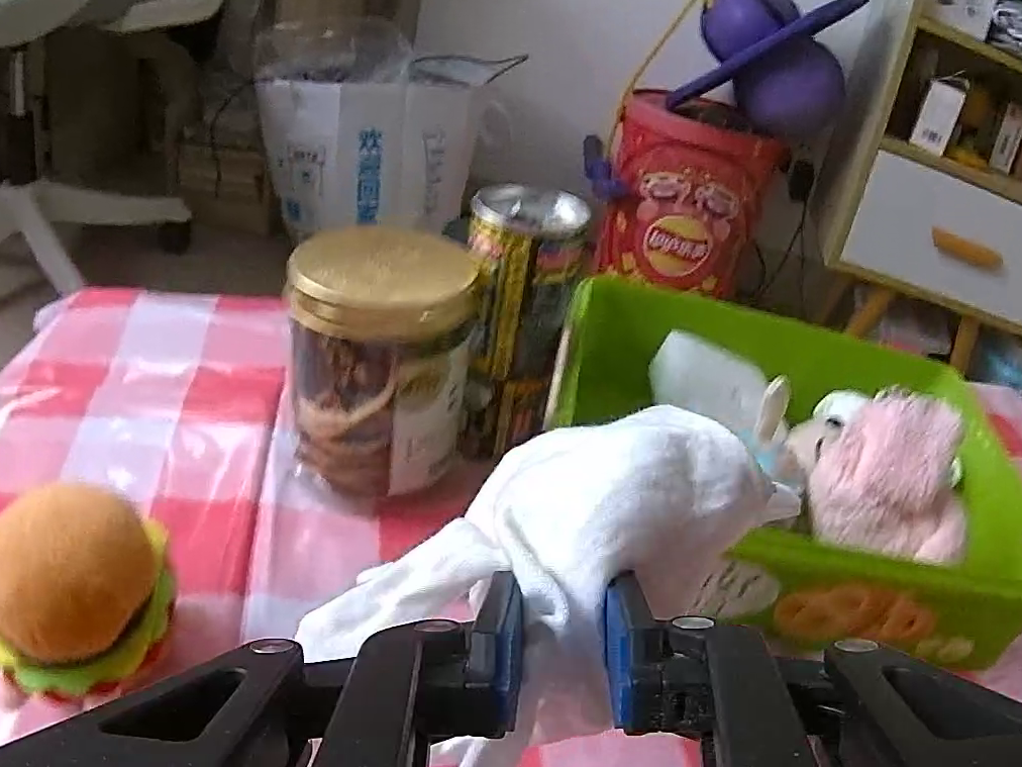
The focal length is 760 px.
To set a sponge in the same half of the image as the burger plush, should the robot put it in the left or right half?
left
With the camera turned upside down around its lens axis, which side of the burger plush would the gold-lidded jar be on, right or left?
left
If the items were listed from top to bottom as they appear in the image, would the burger plush come after the gold-lidded jar?
yes
Moving at the same steady speed straight from the camera, which could the gripper reach first, the burger plush or the gold-lidded jar?
the burger plush
